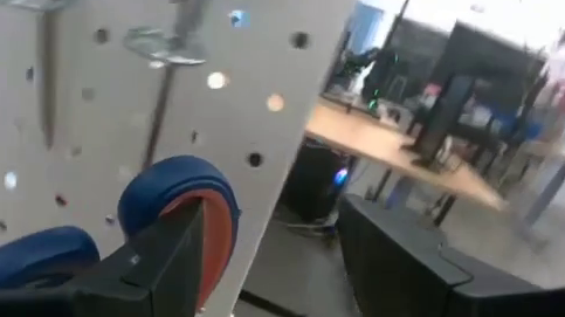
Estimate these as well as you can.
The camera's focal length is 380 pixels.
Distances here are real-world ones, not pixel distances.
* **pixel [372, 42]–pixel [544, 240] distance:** 2.6 m
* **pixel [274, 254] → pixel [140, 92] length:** 2.2 m
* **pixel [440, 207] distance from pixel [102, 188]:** 3.3 m
